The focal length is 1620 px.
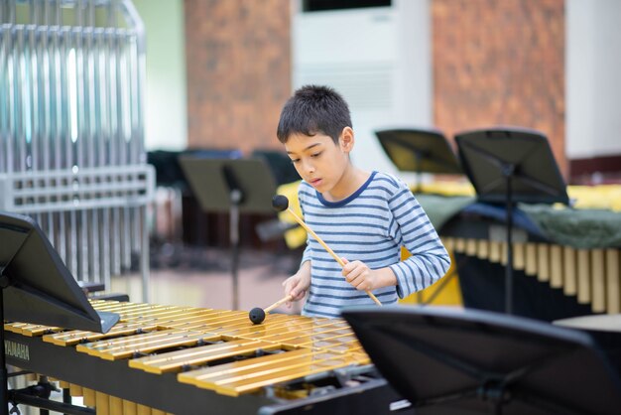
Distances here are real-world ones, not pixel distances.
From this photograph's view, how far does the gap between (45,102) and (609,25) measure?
22.5ft

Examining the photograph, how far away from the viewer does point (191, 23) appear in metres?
18.7

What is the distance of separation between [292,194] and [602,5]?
4.61 metres

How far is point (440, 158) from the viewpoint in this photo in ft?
31.9

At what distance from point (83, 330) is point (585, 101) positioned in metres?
9.84

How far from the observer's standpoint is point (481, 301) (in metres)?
10.1

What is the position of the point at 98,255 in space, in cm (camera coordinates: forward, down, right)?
(897, 27, -117)

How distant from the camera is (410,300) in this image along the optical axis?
1006cm

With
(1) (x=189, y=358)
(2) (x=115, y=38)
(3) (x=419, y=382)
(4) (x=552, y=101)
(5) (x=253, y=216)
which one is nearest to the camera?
(3) (x=419, y=382)

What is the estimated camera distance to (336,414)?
3.67 m

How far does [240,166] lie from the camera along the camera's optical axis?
11788 mm

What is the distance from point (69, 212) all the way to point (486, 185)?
2.24 meters

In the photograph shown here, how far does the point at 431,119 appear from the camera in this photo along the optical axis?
51.0 feet

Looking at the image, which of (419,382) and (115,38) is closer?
(419,382)

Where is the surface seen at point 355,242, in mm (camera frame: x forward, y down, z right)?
(5187, 112, 144)

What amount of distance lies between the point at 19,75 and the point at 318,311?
11.7 ft

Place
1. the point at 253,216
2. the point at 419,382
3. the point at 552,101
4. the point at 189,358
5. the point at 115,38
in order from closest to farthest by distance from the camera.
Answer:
the point at 419,382, the point at 189,358, the point at 115,38, the point at 552,101, the point at 253,216

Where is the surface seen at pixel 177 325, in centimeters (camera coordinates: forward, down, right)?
(495, 36, -41)

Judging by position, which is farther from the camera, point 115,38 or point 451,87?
point 451,87

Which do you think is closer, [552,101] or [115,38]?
[115,38]

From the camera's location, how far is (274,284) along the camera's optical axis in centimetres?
1422

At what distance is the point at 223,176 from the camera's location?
39.3ft

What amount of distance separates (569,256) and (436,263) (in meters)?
3.85
